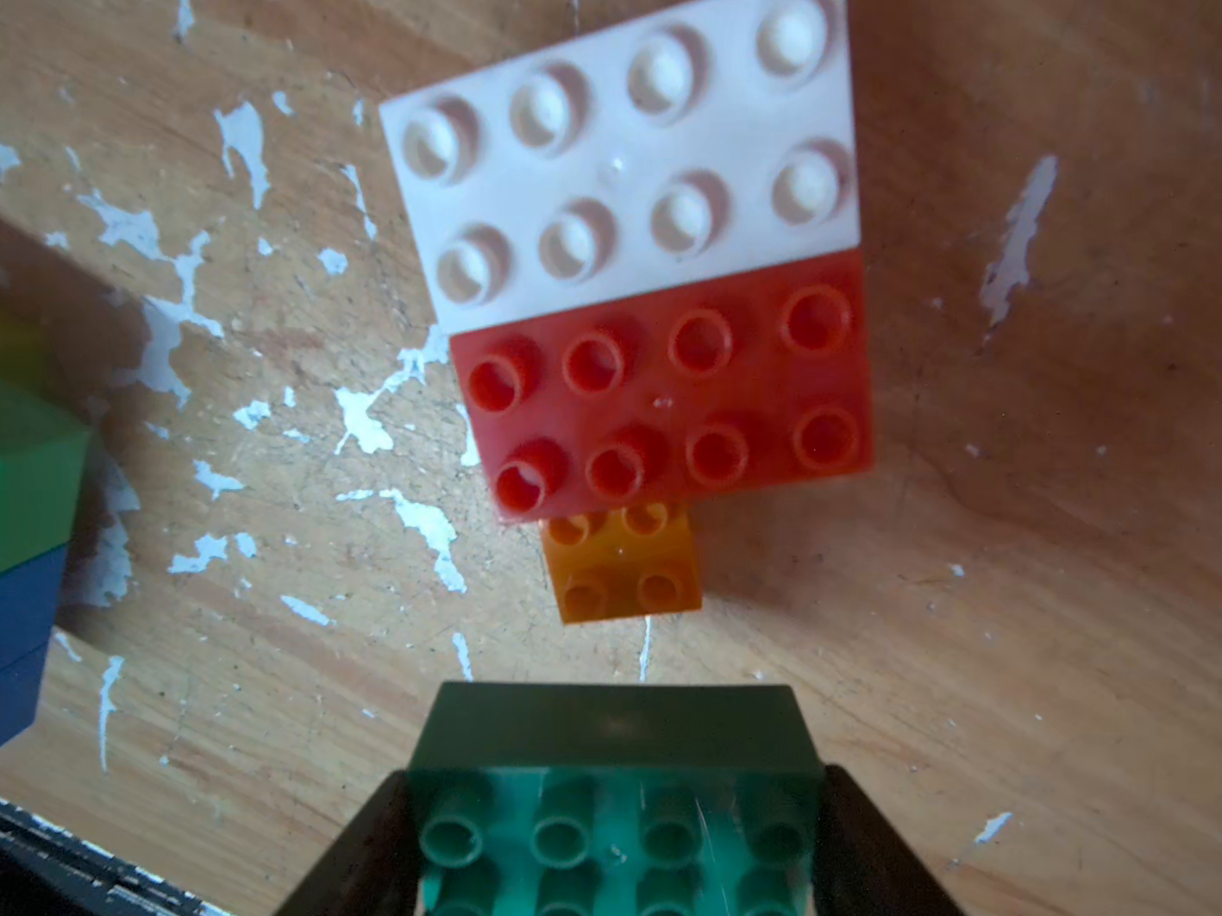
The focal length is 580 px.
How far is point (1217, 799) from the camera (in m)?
0.145
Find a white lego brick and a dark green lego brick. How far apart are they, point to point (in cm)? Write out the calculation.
White lego brick: pixel (632, 161), depth ≈ 8.2 cm
Dark green lego brick: pixel (604, 804), depth ≈ 8.5 cm
Gap across the image ≈ 8.7 cm
Depth gap = 8.5 − 8.2 = 0.3 cm
Total distance = √(gap across the image² + depth gap²) = √(8.7² + 0.3²) = 8.7 cm
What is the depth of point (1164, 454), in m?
0.122
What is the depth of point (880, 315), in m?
0.121
